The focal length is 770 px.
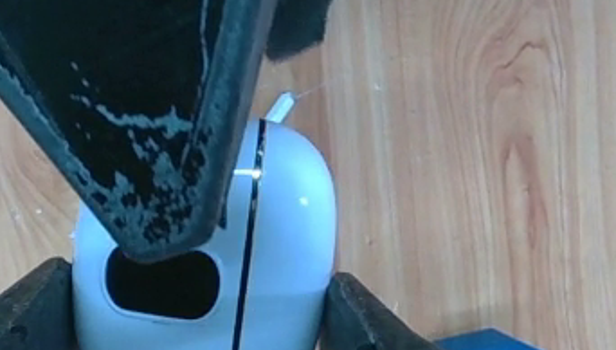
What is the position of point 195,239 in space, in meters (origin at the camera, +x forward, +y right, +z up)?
(0.095, -0.014, -0.008)

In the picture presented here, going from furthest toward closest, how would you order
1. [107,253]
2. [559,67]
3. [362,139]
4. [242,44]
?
[559,67]
[362,139]
[107,253]
[242,44]

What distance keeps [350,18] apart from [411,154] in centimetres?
6.2

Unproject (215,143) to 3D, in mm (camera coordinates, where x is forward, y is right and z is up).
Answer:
(85, -10, 3)

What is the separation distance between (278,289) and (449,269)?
9.03 inches

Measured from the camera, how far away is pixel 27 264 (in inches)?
11.24

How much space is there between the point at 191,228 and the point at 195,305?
0.114 ft

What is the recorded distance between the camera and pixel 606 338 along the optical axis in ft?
1.23

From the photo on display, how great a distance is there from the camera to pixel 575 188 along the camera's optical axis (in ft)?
1.19

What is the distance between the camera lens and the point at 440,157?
1.109ft

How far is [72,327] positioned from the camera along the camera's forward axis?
0.13 meters

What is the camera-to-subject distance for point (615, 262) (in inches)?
14.62

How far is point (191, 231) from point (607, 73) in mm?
310

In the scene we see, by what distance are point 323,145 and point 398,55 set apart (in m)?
0.05

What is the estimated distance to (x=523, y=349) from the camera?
1.047 ft

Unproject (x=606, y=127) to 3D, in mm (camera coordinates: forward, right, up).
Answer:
(364, 133, 21)

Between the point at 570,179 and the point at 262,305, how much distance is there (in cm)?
26.6

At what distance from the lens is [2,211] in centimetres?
28.1

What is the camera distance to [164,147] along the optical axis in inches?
3.39

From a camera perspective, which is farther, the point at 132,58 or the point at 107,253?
the point at 107,253

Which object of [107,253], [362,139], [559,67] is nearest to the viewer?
[107,253]

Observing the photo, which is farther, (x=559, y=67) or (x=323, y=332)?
(x=559, y=67)
